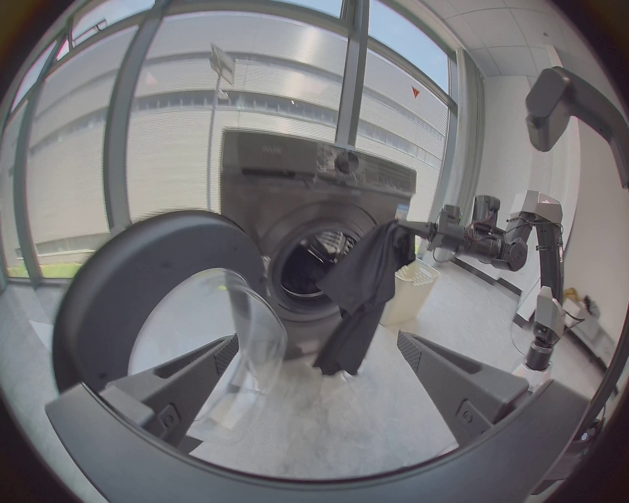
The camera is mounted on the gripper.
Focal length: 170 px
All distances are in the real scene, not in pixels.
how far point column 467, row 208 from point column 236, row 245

248.8 cm

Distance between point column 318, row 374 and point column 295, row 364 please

11.0 cm

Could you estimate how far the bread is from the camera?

I can't find the bread in this picture.

